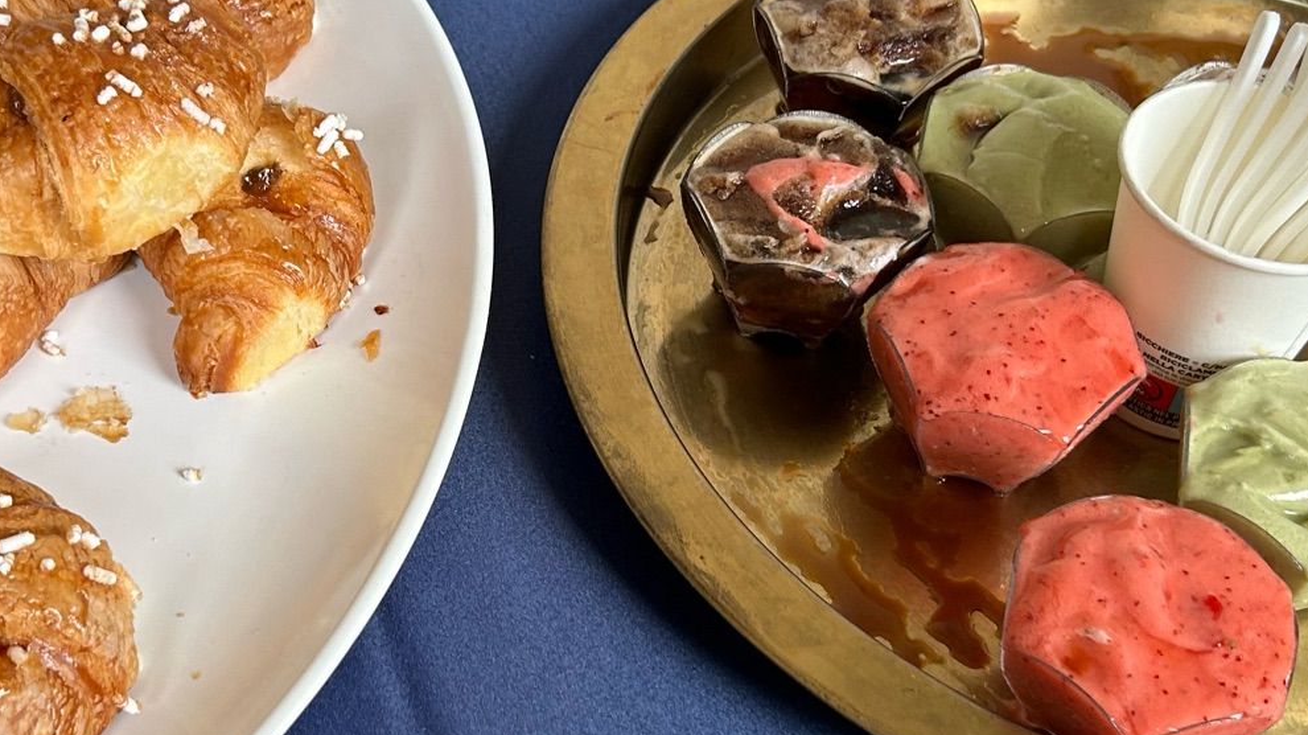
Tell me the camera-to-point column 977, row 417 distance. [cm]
About 44.6 centimetres.

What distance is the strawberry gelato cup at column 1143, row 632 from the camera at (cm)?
About 40.8 centimetres.

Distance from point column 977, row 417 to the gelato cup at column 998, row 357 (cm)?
About 1.4 centimetres.

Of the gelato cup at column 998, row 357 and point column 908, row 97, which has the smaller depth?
The gelato cup at column 998, row 357.

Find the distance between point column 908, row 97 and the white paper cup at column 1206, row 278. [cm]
About 9.5 centimetres.

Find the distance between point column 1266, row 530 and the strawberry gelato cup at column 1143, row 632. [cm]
About 4.3 centimetres.

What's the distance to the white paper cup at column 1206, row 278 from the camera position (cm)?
About 45.2 centimetres.

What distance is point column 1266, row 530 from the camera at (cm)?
About 43.0 centimetres.

